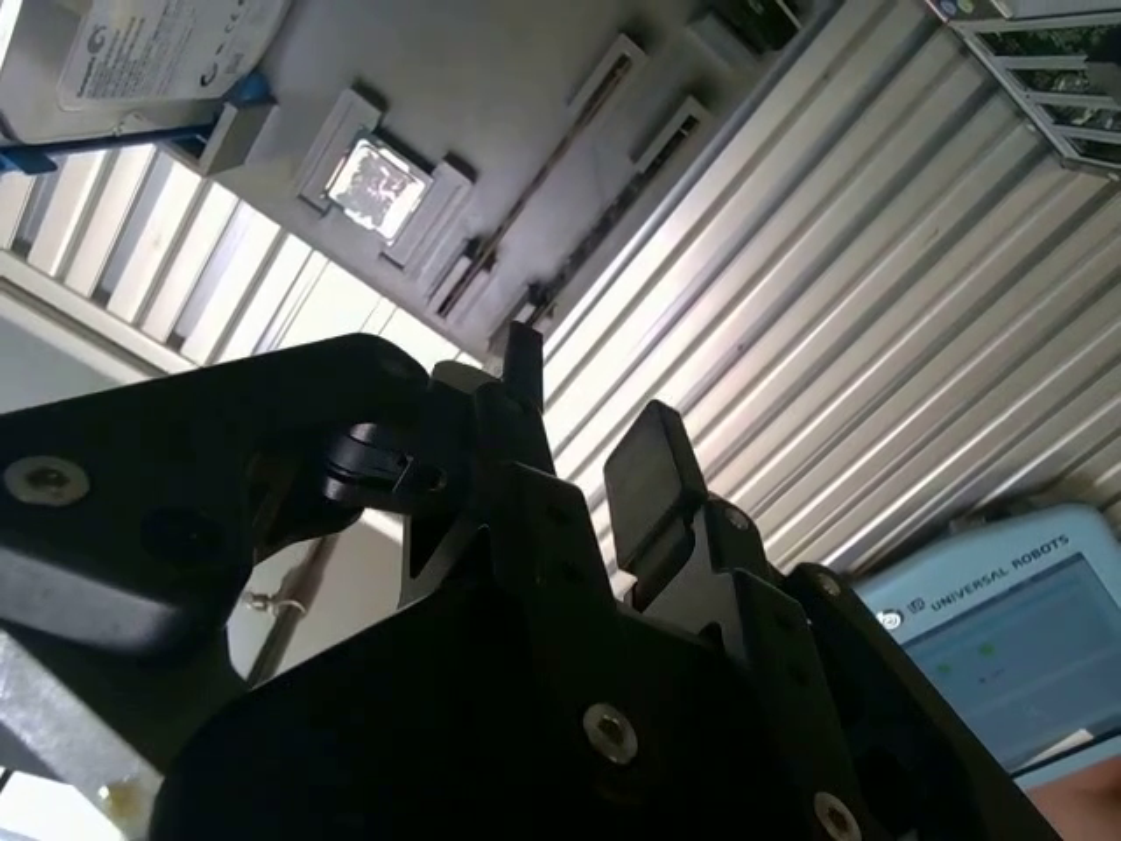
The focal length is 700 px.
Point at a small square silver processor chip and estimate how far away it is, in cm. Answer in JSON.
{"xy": [379, 188], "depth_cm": 30.4}
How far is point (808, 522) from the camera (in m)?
0.410
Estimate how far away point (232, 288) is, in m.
0.346
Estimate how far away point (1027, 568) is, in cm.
38.4
